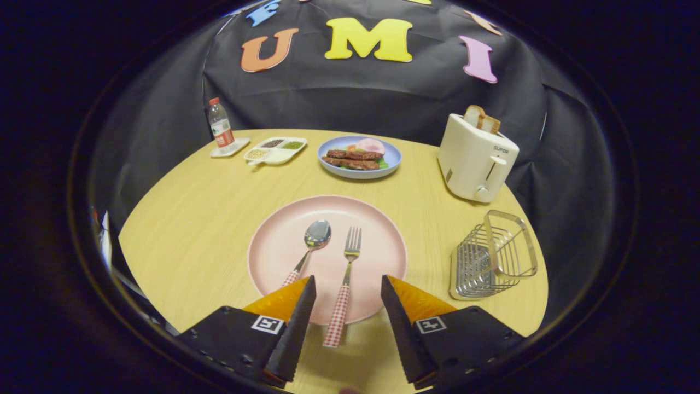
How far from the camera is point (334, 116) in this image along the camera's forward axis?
65.5 cm

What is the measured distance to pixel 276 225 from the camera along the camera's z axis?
226 millimetres

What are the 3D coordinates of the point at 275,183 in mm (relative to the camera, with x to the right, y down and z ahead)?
(-162, -42, 333)

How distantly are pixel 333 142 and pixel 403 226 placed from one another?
318mm

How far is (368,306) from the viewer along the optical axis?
0.501ft

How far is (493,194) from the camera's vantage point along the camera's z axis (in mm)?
295

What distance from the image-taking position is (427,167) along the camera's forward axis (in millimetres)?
422

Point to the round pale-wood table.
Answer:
(191, 219)

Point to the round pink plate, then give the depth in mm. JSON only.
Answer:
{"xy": [382, 246], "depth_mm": 220}

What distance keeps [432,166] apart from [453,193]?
127 millimetres

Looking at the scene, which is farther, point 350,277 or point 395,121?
point 395,121

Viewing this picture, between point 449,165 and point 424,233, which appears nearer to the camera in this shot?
point 424,233

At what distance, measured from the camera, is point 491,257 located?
12.1 centimetres

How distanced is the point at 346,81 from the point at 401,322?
78.5cm

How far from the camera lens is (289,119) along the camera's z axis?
677 mm

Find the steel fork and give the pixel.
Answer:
(344, 285)

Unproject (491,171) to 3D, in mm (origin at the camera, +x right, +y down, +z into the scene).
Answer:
(261, -66, 257)

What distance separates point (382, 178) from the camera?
0.367m

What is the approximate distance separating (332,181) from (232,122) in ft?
2.766

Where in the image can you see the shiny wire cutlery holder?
(493, 258)

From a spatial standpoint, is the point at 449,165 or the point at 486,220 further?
the point at 449,165
